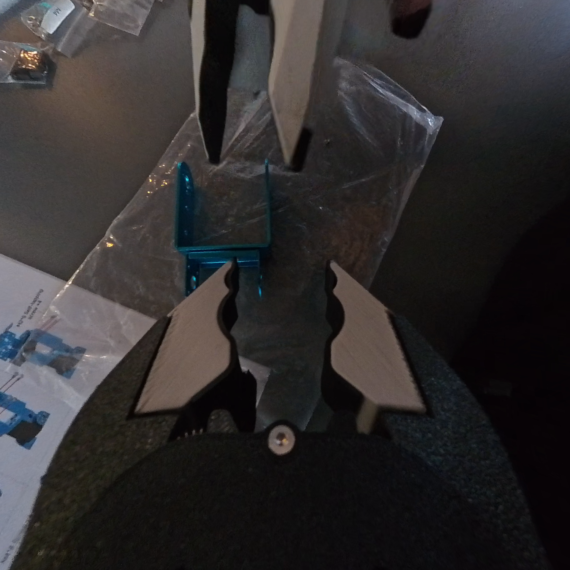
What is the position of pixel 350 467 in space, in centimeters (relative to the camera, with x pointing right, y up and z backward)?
(1.3, -3.6, -4.7)

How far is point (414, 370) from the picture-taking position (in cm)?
7.1

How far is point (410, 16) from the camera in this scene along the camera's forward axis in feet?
0.52

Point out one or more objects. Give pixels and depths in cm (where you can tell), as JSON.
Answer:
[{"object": "printed instruction sheet", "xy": [46, 339], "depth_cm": 14.9}, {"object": "blue metal U-shaped bracket", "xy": [224, 246], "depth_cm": 13.5}, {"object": "clear plastic bag", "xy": [355, 185]}]

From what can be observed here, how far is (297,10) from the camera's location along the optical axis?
74 mm

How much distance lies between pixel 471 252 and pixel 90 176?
0.28 meters

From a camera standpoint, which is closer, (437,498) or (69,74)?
(437,498)

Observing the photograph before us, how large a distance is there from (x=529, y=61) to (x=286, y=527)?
0.35m

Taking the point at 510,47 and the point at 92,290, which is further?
the point at 510,47

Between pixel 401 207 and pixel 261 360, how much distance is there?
0.14 metres

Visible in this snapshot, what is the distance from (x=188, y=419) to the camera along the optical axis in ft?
0.20

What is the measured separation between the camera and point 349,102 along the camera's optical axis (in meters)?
0.19

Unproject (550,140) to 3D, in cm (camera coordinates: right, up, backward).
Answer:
(21.0, 11.4, -18.9)

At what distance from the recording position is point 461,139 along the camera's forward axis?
18.8 cm

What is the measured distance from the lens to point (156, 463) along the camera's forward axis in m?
0.05

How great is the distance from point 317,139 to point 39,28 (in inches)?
9.61

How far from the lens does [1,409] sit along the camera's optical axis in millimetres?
140

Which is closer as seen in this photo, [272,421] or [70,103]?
[272,421]
